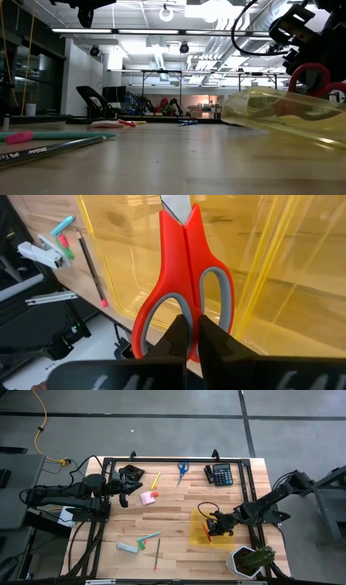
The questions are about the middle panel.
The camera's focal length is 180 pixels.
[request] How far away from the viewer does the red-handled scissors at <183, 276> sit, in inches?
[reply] About 3.9 in
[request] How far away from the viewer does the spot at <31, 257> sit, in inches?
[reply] About 15.6 in
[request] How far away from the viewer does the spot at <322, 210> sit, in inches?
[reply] About 3.7 in
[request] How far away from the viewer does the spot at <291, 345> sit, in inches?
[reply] About 5.9 in
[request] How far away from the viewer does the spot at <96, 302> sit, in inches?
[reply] About 17.6 in
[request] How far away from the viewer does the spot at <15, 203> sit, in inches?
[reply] About 16.5 in
